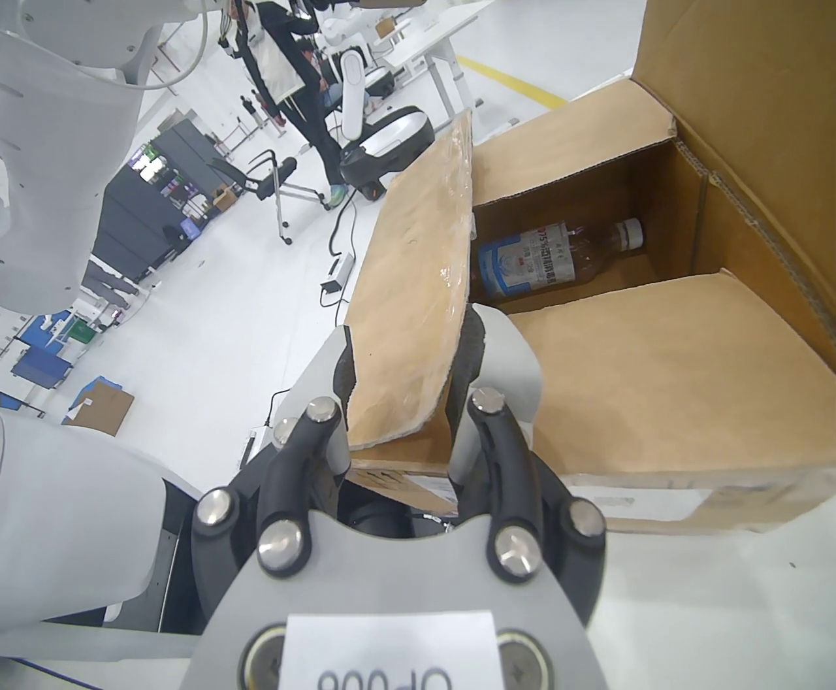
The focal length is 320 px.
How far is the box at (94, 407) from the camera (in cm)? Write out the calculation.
Physical span ≈ 31.3 cm
Endpoints: (79, 399), (122, 422)
Apparent span = √((122 − 79)² + (422 − 399)²) = 49 px
Depth = focal length × physical span / apparent span = 320 × 31.3 / 49 = 204.4 cm
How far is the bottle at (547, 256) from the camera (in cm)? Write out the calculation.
Physical span ≈ 15.9 cm
Endpoints: (479, 268), (643, 241)
Apparent span = √((643 − 479)² + (268 − 241)²) = 166 px
Depth = focal length × physical span / apparent span = 320 × 15.9 / 166 = 30.7 cm
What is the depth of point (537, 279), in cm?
31.8
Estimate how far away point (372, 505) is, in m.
0.660
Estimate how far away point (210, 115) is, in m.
5.051
